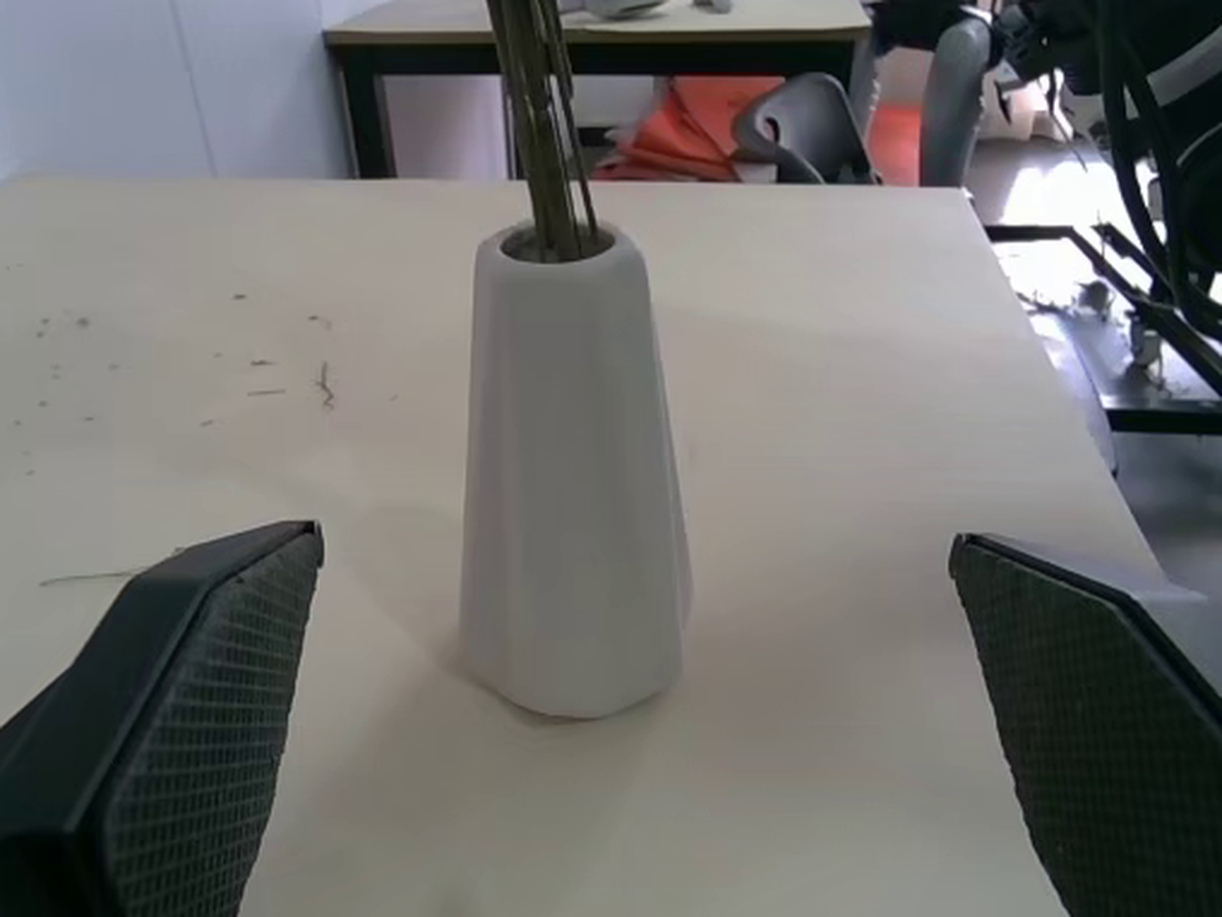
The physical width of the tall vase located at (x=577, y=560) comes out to 57 mm.
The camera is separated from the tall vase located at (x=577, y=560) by 260 mm.
